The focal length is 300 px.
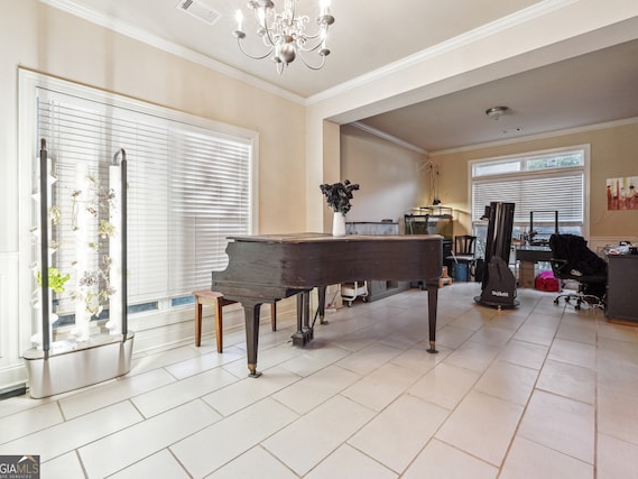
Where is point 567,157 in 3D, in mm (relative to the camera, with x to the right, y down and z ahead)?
(4569, -1501, 5397)

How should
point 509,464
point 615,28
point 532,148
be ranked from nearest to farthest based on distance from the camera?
1. point 509,464
2. point 615,28
3. point 532,148

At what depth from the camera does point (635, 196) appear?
4740mm

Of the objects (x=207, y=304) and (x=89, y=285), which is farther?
(x=207, y=304)

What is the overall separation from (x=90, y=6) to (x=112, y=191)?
142cm

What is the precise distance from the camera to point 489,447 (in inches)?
58.2

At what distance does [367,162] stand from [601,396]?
4.28 metres

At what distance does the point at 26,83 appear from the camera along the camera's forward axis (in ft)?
7.02

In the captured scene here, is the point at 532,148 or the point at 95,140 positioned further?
the point at 532,148

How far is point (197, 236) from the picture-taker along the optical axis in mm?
3060

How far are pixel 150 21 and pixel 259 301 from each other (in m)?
2.46

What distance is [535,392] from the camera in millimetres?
1978

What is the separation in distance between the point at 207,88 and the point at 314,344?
2.78 m

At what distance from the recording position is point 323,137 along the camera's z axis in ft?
12.8

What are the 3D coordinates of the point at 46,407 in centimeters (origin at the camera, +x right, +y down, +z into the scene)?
(-169, 105, 192)

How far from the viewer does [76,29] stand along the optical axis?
7.69 ft

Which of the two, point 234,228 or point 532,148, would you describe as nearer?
point 234,228

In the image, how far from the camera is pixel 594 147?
509 cm

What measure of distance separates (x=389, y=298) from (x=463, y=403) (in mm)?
2910

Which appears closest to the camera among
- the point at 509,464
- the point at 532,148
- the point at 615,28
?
the point at 509,464

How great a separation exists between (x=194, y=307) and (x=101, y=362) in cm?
92

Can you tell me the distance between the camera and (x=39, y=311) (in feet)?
7.25

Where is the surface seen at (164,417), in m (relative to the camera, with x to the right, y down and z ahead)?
(-0.90, 1.04, 1.79)
